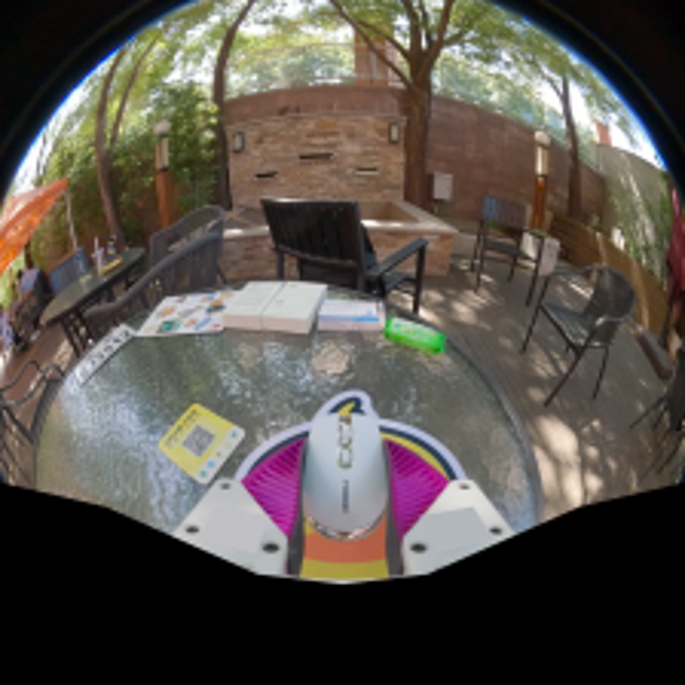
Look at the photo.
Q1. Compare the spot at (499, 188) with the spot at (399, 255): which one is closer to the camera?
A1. The spot at (399, 255)

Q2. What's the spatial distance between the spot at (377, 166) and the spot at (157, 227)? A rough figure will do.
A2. Roughly 3.6 m

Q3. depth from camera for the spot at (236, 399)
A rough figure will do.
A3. Roughly 0.3 m

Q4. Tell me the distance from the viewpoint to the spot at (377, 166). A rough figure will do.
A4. Roughly 3.3 m

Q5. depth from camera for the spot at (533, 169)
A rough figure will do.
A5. Roughly 3.2 m

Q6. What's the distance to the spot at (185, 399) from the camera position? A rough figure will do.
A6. Roughly 0.3 m

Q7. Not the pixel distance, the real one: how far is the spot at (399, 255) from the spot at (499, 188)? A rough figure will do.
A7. Roughly 4.3 m

